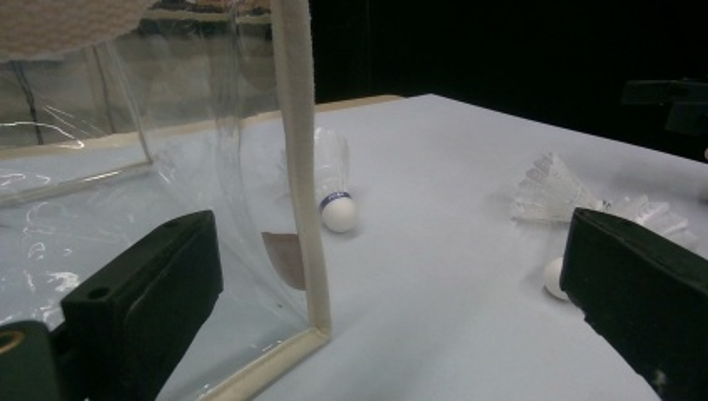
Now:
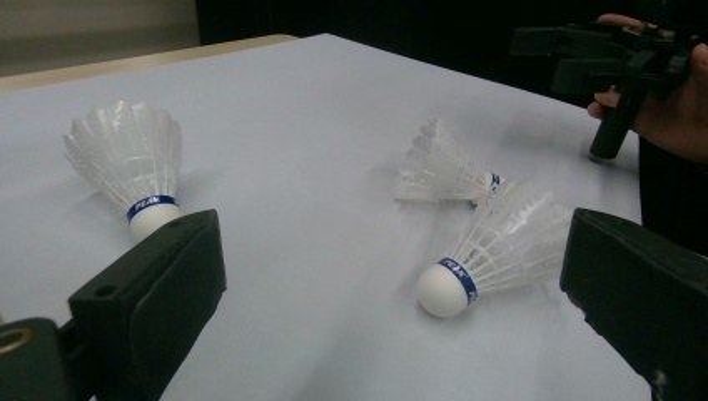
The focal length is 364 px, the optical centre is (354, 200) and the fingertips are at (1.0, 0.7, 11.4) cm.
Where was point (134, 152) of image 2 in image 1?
[326, 162]
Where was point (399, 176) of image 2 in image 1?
[514, 202]
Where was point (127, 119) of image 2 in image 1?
[324, 139]
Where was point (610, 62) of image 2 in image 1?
out of view
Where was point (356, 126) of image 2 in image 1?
[469, 164]
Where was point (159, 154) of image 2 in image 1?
[341, 164]
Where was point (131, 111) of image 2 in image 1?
[326, 134]
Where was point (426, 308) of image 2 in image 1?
[551, 291]
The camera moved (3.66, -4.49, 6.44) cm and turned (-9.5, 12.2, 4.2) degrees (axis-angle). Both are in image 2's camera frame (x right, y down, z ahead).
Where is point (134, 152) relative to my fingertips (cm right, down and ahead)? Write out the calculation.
In image 1: (326, 162)
Lens distortion: small
Without the rotation = (326, 162) rotated by (9.5, -12.2, -4.2) degrees = (238, 102)
Parallax in x = 238 - 134 = 104 px
Pixels from centre = 238 - 354 = -116 px
Depth = (focal length · move right - pixels from centre · move ahead) / parallax = (364 · 3.66 - (-116) · 6.44) / 104 = (1332.24 - (-747.04)) / 104 = 2079.28 / 104 = 20.0 cm
Right of the camera = (x - centre x) · depth / focal length = (134 - 354) · 20.0 / 364 = -12.1 cm
Down from the camera = (y - centre y) · depth / focal length = (152 - 200) · 20.0 / 364 = -2.6 cm
From the fingertips = (right, down, depth) - fingertips = (-12.1, -2.6, 20.0) - (1.0, 0.7, 11.4) = (-13.1, -3.3, 8.6) cm
If I closed now, would that point be between the fingertips? no
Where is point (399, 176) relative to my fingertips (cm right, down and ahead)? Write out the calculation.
In image 1: (514, 202)
Lens distortion: small
Without the rotation = (514, 202) rotated by (9.5, -12.2, -4.2) degrees = (427, 134)
Parallax in y = 134 - 176 = -42 px
Pixels from centre = 134 - 200 = -66 px
Depth = (focal length · move down - pixels from centre · move ahead) / parallax = (364 · (-4.49) - (-66) · 6.44) / (-42) = (-1634.36 - (-425.04)) / (-42) = -1209.32 / (-42) = 28.8 cm
Right of the camera = (x - centre x) · depth / focal length = (399 - 354) · 28.8 / 364 = 3.6 cm
Down from the camera = (y - centre y) · depth / focal length = (176 - 200) · 28.8 / 364 = -1.9 cm
From the fingertips = (right, down, depth) - fingertips = (3.6, -1.9, 28.8) - (1.0, 0.7, 11.4) = (2.6, -2.6, 17.4) cm
If I closed now, would that point be between the fingertips? no
